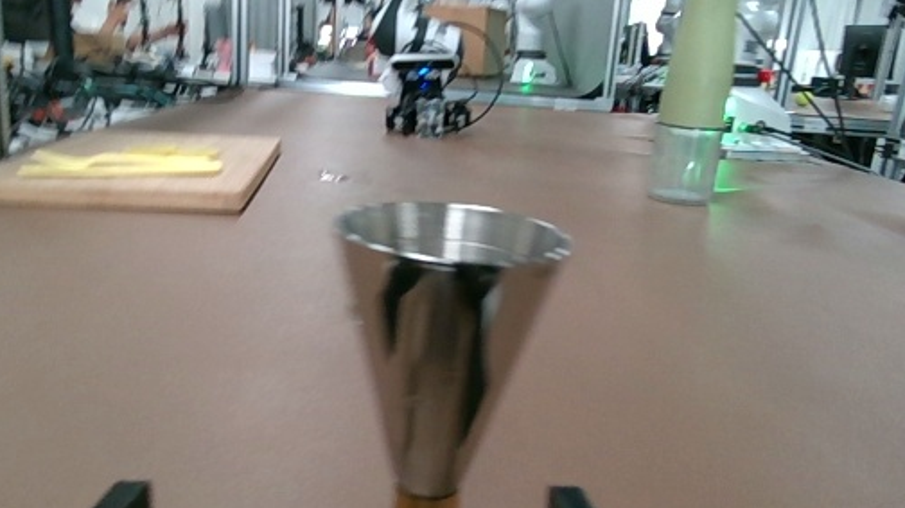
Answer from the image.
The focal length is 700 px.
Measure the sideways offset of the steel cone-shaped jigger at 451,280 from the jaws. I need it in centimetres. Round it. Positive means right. +2
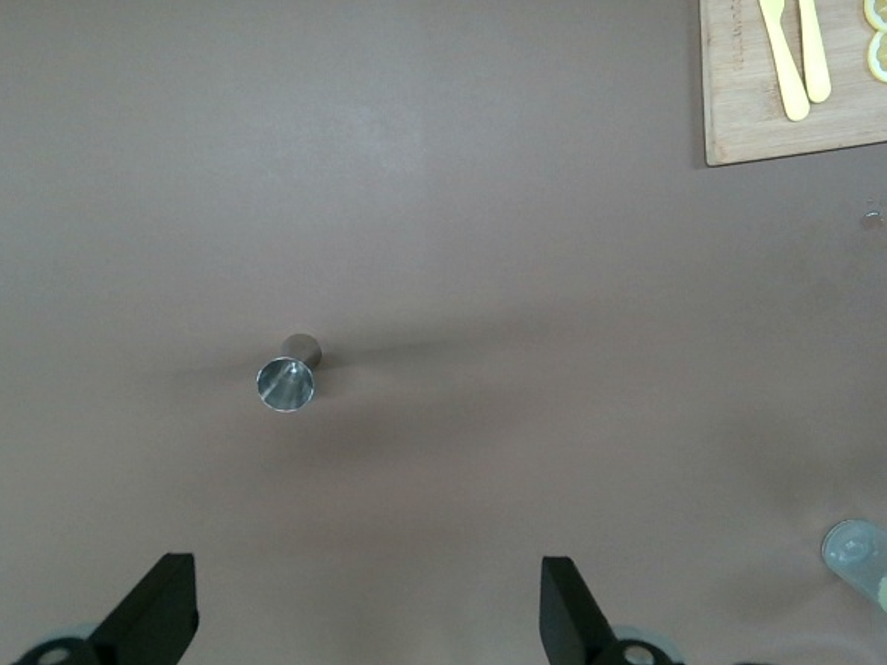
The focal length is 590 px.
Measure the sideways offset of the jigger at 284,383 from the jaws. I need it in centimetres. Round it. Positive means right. -10
